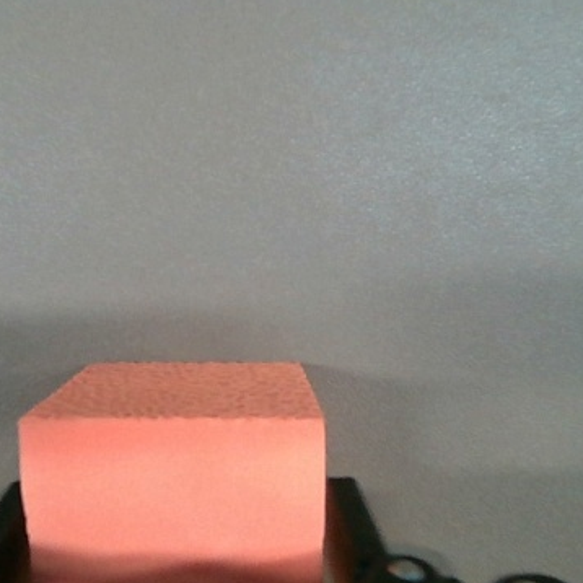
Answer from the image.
How much should the hand move up or down, in its own frame, to line up with the orange block @ <176, 486>? (in inches) Answer in JSON. Use signs: + is down.
Answer:
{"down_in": -0.9}
What distance separates the orange block @ <176, 486> from the camera? (in inches) Answer in JSON.
Answer:
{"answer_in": 4.7}
